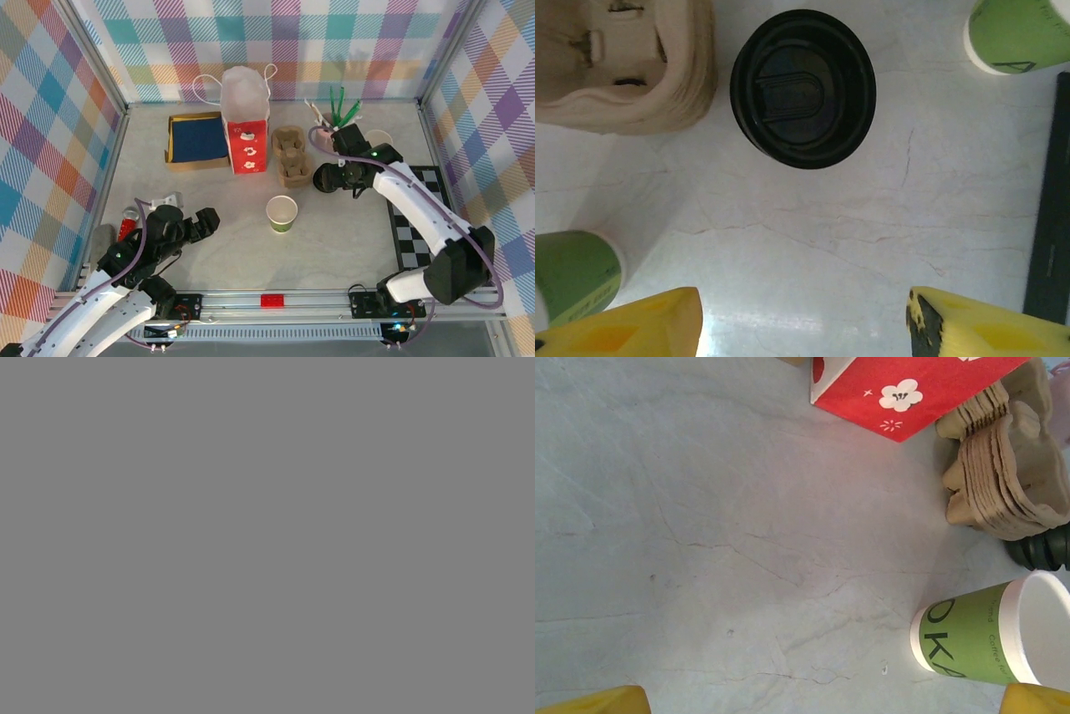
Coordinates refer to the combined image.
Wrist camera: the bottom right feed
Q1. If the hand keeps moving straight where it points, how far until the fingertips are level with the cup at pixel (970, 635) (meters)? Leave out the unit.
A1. 0.145

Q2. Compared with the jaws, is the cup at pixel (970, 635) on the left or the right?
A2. right

